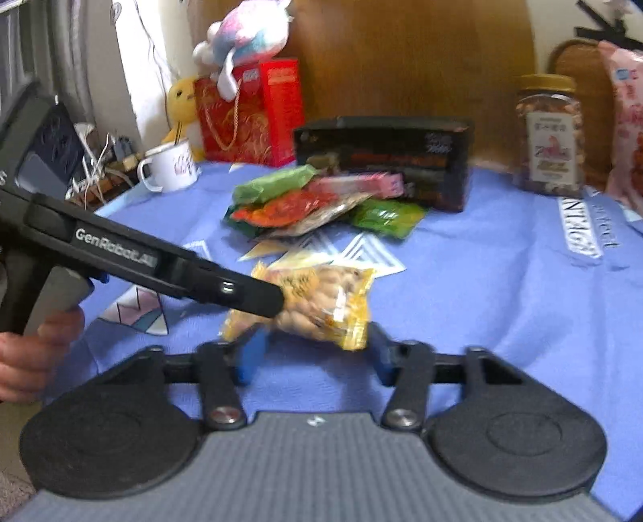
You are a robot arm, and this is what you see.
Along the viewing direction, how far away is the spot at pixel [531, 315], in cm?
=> 14.0 centimeters
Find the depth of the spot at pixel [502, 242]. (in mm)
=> 211 millimeters
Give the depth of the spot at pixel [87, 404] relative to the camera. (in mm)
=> 48 millimeters
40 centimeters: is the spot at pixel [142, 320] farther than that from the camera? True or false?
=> false
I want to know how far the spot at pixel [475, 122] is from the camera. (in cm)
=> 38.6 centimeters
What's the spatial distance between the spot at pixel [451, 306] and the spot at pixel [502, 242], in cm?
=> 9.1 centimeters
